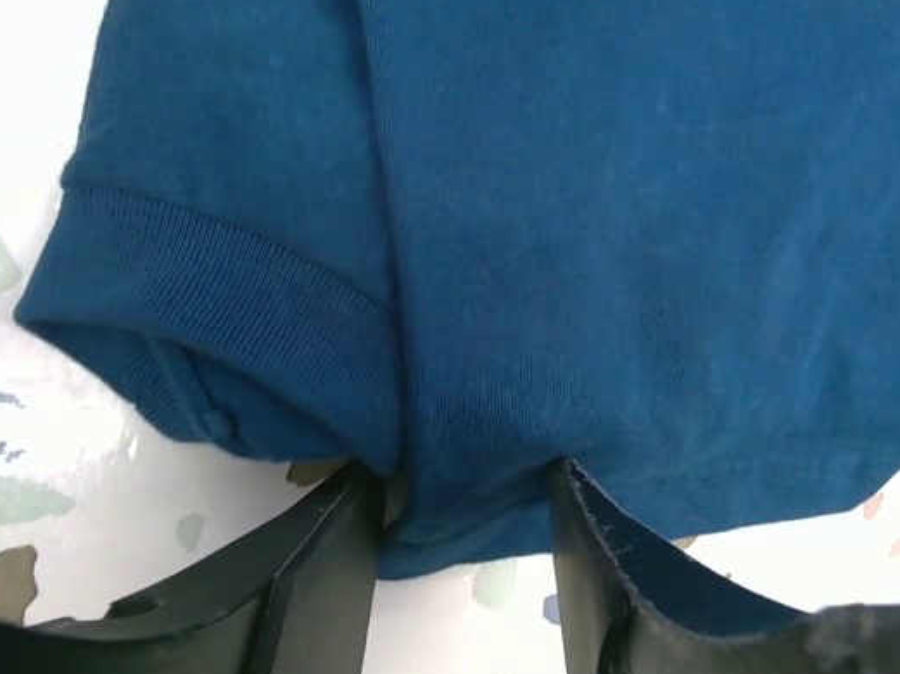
Q: How far away along the pointing direction is the navy cloth located at (450, 215) from the gripper fingertips in centimetres?
A: Approx. 1.4 centimeters.
